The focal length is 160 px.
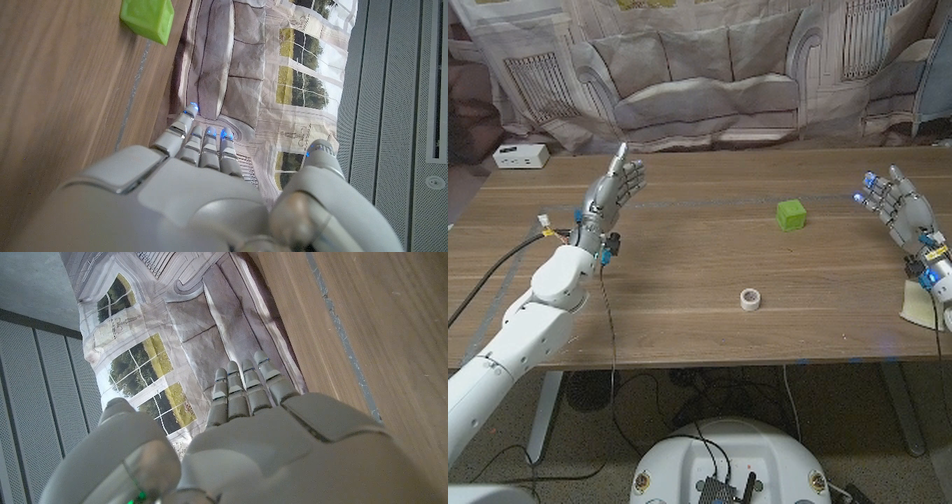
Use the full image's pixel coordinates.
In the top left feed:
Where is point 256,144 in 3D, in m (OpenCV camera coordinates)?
(0.125, 0.052, 0.672)

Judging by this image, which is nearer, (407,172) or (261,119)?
(261,119)

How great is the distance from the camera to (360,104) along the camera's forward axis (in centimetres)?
143.8

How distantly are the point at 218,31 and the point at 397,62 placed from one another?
4.997ft

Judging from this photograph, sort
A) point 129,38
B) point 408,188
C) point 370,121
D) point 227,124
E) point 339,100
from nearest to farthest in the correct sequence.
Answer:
1. point 129,38
2. point 227,124
3. point 339,100
4. point 408,188
5. point 370,121

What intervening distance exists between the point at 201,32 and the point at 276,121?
0.46 meters

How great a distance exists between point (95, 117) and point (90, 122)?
0.42 inches

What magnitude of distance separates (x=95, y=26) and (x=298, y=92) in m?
0.66

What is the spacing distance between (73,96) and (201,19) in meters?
0.63

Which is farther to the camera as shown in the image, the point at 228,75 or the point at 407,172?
the point at 407,172

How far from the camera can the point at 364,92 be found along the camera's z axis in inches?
56.46

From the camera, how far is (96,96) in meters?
0.21

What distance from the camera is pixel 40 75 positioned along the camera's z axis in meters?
0.13

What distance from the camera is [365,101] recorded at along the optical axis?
1.41 metres

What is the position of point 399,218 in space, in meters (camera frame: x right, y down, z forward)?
(1.112, 0.520, 1.010)

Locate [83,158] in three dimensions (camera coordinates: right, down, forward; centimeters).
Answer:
(-19.6, 3.4, 21.4)

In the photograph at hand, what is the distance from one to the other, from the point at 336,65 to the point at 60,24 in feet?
3.29

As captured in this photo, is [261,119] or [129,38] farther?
[261,119]

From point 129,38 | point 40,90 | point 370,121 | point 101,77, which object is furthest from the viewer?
point 370,121

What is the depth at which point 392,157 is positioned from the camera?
1.12 meters

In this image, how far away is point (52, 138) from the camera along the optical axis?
15.6 centimetres

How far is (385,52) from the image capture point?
1.35 meters

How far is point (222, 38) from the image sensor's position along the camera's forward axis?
26.37 inches
